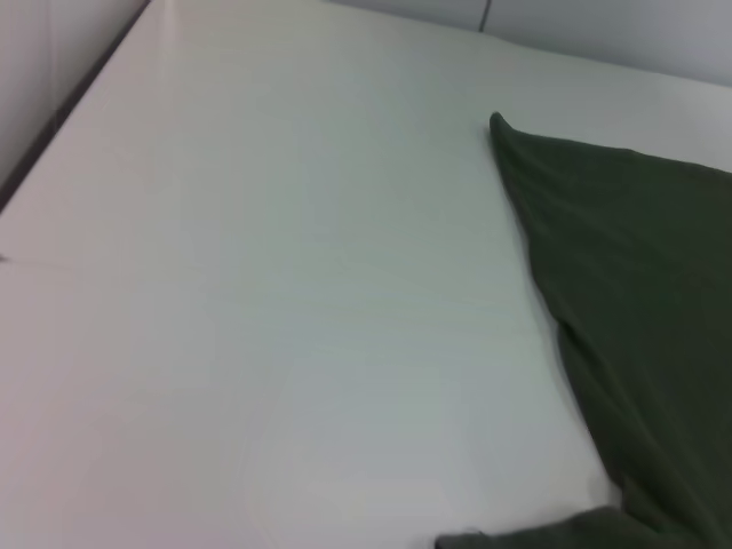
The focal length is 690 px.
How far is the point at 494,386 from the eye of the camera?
366 mm

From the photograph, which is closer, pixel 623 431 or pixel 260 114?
pixel 623 431

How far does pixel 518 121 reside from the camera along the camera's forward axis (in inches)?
26.56

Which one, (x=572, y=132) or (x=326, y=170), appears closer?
(x=326, y=170)

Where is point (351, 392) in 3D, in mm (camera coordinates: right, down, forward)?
(-3, 56, 342)

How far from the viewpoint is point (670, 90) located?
858 millimetres

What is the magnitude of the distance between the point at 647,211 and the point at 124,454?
0.450 m

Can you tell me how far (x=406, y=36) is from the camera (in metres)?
0.827

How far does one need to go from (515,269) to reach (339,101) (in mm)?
258

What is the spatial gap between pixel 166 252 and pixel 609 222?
33.1 cm

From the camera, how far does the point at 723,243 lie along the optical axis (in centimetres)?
54.4

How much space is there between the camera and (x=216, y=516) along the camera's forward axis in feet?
0.899

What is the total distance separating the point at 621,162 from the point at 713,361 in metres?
0.271

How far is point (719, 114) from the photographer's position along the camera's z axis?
0.820m

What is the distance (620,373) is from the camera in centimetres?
38.8

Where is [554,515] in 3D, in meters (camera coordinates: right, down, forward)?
(0.086, 0.104, 0.308)

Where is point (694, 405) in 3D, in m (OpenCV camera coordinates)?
(0.181, 0.068, 0.379)

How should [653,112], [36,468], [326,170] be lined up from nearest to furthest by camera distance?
1. [36,468]
2. [326,170]
3. [653,112]

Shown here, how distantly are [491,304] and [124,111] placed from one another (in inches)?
12.32

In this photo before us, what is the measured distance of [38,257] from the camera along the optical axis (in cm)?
37.5

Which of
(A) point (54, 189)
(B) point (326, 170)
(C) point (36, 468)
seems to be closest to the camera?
(C) point (36, 468)

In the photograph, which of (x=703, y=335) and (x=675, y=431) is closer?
(x=675, y=431)

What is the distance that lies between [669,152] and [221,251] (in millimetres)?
483
